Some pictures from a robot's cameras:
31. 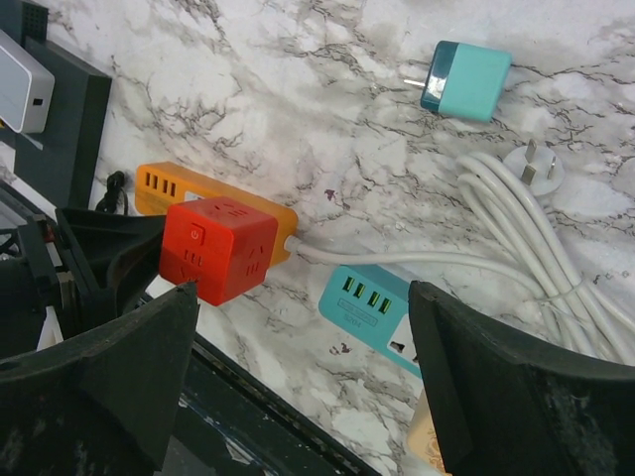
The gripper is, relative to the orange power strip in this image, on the right.
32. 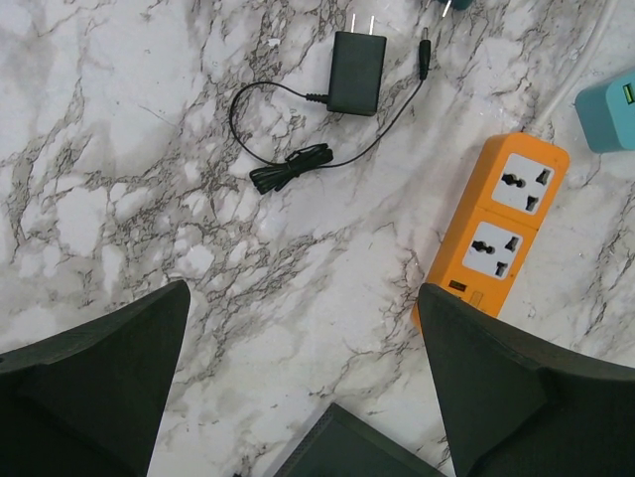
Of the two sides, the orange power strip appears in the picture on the right.
